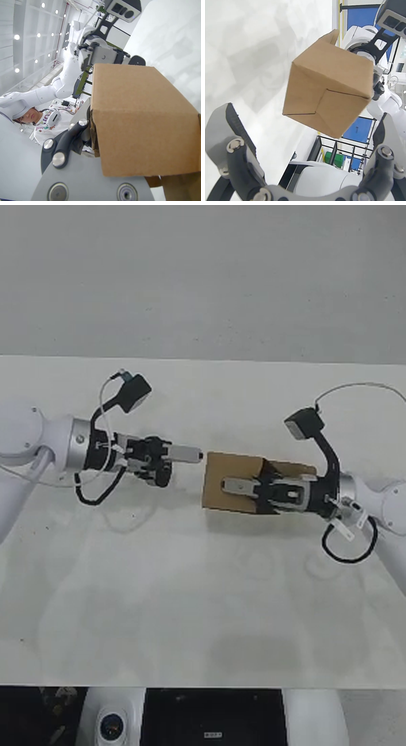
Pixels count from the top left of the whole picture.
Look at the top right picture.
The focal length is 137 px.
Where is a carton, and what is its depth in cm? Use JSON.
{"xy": [327, 90], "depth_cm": 13.6}
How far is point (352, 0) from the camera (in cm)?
247.1
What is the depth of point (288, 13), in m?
0.27
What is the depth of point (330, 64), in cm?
14.1
